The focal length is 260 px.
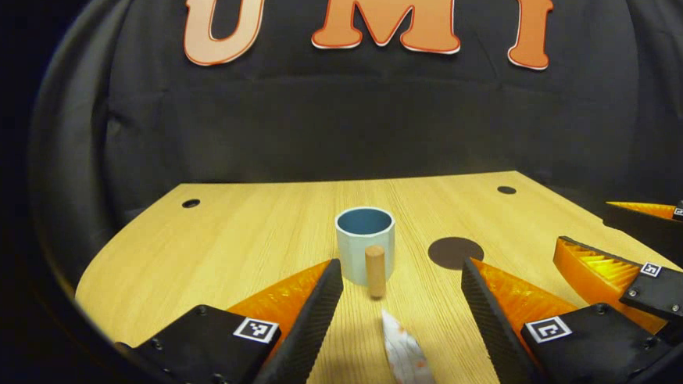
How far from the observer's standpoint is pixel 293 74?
0.484m

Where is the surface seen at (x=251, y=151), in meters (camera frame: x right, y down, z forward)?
(-0.227, -0.105, 0.584)

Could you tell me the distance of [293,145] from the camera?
569mm

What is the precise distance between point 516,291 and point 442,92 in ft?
1.716

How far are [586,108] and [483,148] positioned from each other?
33.9cm

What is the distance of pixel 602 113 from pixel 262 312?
2.603ft

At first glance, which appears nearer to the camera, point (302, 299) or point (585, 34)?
point (302, 299)

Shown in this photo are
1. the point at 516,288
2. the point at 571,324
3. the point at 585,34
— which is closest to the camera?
the point at 571,324

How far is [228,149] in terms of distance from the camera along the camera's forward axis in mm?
585

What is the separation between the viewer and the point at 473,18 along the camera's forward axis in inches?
14.89

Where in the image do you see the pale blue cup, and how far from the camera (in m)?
(365,242), 0.256 m

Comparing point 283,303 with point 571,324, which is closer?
point 571,324

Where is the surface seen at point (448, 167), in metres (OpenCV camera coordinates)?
(0.260, -0.065, 0.569)

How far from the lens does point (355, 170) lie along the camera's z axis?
1.926ft

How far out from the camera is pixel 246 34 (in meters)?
0.433

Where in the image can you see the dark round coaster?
[455,252]

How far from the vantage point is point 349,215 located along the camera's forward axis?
304mm

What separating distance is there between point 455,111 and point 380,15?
30.6cm

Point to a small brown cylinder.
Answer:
[375, 271]

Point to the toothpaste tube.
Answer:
(412,367)

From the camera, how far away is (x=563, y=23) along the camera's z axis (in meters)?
0.303
